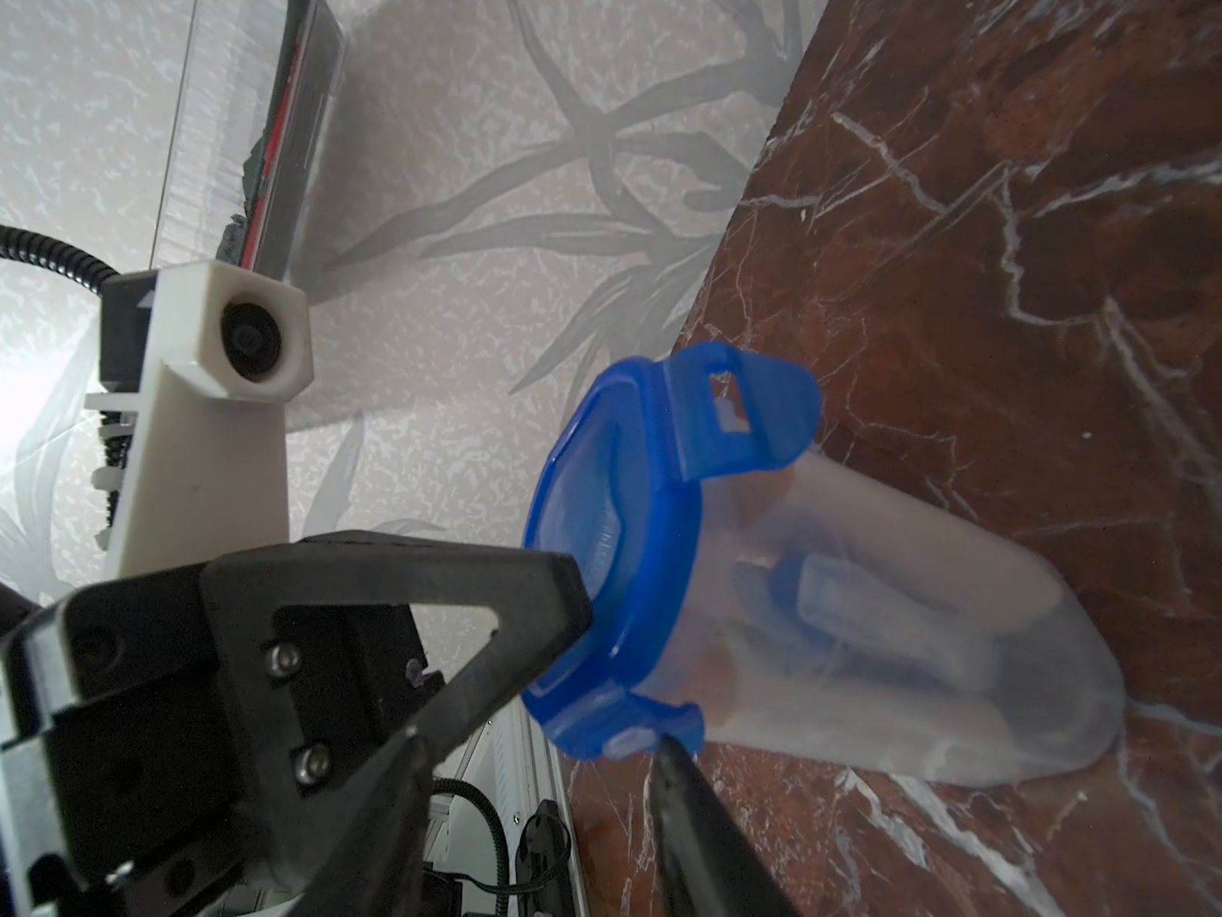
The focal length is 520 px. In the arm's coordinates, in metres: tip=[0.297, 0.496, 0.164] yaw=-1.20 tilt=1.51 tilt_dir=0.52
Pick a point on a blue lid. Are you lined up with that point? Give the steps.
Blue lid: pixel (652, 434)
Where the gripper would land if lowered vertically: (1098, 891)
Error right in the picture ~ 0.048 m (as if seen from straight overhead; perspective puts the point's pixel left of the landing spot)
Error up in the picture ~ 0.036 m
Picture right, in the arm's axes = (cos(yaw), sin(yaw)) = (cos(-1.20), sin(-1.20)) = (0.362, -0.932)
Picture up, in the arm's axes = (-sin(yaw), cos(yaw)) = (0.932, 0.362)
Move = error right * picture right + error up * picture up = 0.048 * (0.362, -0.932) + 0.036 * (0.932, 0.362) = (0.051, -0.032) m
Goal = tip + move = (0.297, 0.496) + (0.051, -0.032) = (0.348, 0.464) m
Distance to move = sqrt(0.051**2 + (-0.032)**2) = 0.060 m
Lined up (within 0.02 m)? 0.060 >= 0.02, so no
